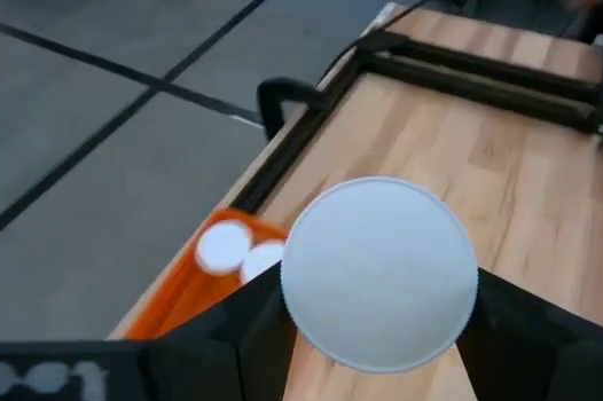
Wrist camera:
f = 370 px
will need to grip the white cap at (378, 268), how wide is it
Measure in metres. 0.044 m
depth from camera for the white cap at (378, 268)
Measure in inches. 3.2 in
